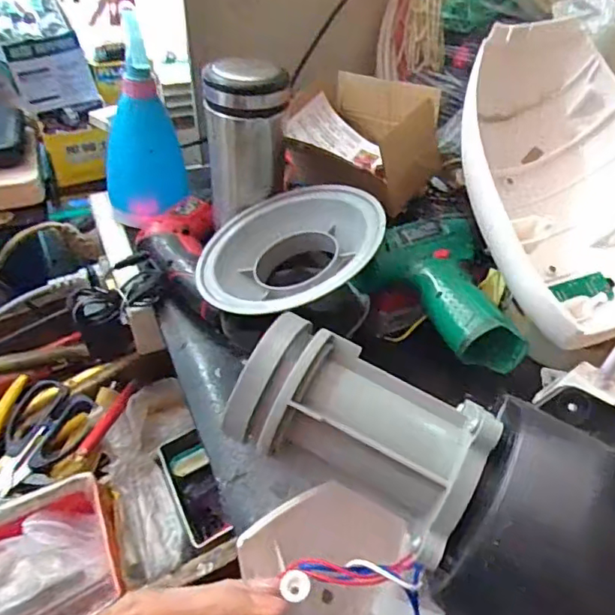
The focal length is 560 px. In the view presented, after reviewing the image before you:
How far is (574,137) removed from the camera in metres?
0.503

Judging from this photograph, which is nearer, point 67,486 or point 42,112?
point 67,486

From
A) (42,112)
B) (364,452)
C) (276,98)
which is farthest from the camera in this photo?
(42,112)

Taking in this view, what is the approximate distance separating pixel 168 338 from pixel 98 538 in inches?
6.82

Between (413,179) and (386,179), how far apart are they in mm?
36

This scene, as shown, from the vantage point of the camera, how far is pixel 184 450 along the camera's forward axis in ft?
1.677

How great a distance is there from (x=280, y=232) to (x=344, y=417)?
258 millimetres

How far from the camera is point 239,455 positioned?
1.361 ft

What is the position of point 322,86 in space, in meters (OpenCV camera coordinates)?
(0.019, -0.276, 0.689)

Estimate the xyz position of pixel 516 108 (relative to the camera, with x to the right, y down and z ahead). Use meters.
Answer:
(0.195, -0.185, 0.504)

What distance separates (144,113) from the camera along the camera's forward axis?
55.3 cm

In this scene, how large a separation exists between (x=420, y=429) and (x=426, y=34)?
0.535 meters

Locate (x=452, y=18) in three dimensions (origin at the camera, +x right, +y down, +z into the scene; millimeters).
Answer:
(163, -325, 606)

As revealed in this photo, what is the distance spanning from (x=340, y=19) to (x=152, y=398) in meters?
0.498

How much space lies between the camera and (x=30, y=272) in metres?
0.705

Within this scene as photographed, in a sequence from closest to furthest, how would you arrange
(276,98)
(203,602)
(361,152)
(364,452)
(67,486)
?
(203,602)
(364,452)
(276,98)
(67,486)
(361,152)

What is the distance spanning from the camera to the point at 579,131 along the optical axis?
19.72 inches

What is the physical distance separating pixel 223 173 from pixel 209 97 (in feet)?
0.228

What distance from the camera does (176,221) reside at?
1.826 feet

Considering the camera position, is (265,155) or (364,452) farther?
(265,155)

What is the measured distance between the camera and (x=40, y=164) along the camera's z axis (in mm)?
680

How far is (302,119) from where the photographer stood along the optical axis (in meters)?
0.569

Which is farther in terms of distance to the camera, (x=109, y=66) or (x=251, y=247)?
(x=109, y=66)
